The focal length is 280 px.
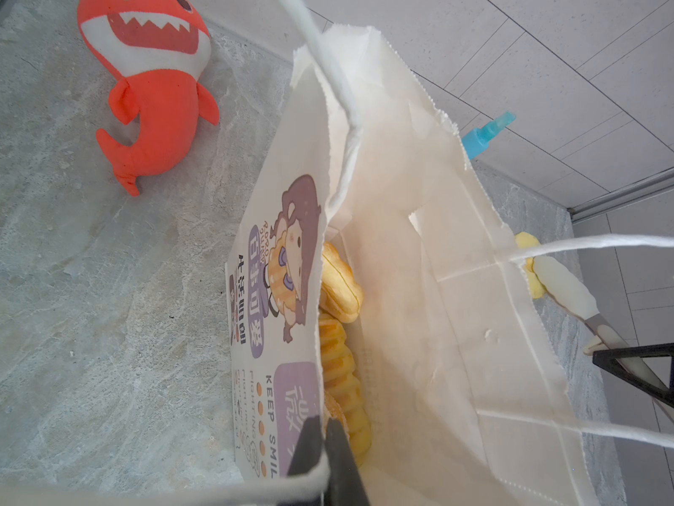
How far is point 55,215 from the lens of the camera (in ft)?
0.89

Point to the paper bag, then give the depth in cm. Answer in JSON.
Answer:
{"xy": [430, 262], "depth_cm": 22.6}

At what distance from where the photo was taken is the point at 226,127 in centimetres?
38.9

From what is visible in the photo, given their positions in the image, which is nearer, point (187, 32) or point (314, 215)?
point (314, 215)

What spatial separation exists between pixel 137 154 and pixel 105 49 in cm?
9.5

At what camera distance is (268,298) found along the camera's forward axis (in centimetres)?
15.4

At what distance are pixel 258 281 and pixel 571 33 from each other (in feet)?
2.02

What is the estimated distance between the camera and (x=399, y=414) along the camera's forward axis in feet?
0.80

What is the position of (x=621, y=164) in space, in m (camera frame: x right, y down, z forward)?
(0.627, -0.181, 0.677)

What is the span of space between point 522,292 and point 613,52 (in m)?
0.56

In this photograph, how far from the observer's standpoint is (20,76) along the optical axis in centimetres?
29.0

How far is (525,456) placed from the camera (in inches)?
6.35

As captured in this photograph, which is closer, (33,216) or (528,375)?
(528,375)

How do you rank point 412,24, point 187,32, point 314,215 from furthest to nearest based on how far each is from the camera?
point 412,24
point 187,32
point 314,215

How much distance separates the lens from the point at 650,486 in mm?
574

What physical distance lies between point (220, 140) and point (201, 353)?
0.26m

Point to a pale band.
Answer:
(125, 499)

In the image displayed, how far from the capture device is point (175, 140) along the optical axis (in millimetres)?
313

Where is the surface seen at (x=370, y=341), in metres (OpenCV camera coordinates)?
(0.034, 0.087, 0.292)
